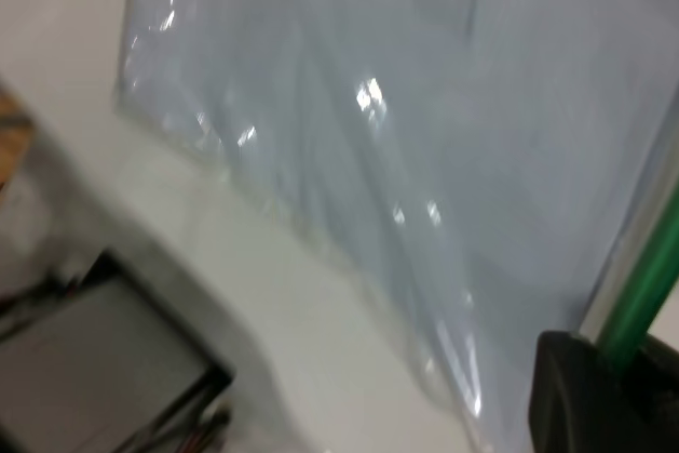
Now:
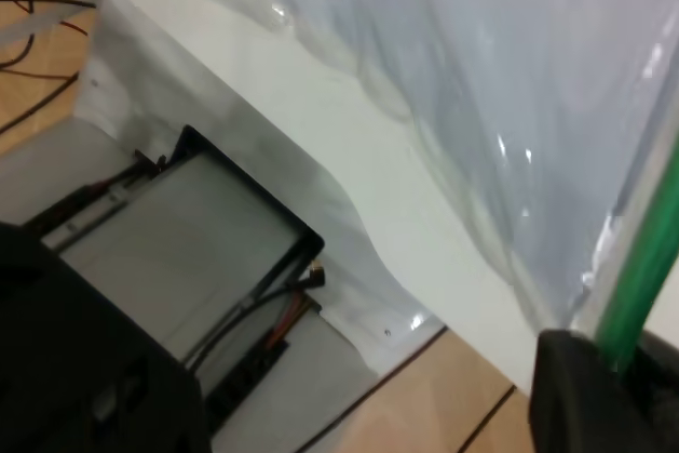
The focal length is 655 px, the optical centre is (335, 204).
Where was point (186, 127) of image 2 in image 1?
[105, 248]
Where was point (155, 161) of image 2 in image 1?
[67, 282]
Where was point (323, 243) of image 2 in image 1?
[231, 378]
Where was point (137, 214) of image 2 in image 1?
[41, 336]
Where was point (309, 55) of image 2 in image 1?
[231, 209]
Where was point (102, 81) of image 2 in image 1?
[25, 197]
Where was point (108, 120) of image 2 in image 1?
[25, 235]
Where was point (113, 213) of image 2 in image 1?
[16, 333]
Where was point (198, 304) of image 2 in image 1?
[91, 436]
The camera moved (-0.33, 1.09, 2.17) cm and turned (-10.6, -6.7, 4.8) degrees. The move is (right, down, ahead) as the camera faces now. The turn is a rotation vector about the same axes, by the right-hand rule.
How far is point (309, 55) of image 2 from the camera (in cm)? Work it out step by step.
Match in image 1: (231, 209)
Lens distortion: small
Without the rotation = (231, 209) rotated by (10.6, 6.7, -4.8) degrees = (303, 93)
Disparity in y = 93 − 55 = 38 px
Pixels from centre = 93 − 204 = -111 px
Depth = (focal length × move down − pixels from centre × move ahead) / disparity = (655 × 1.09 − (-111) × 2.17) / 38 = (713.95 − (-240.87)) / 38 = 954.82 / 38 = 25.1 cm
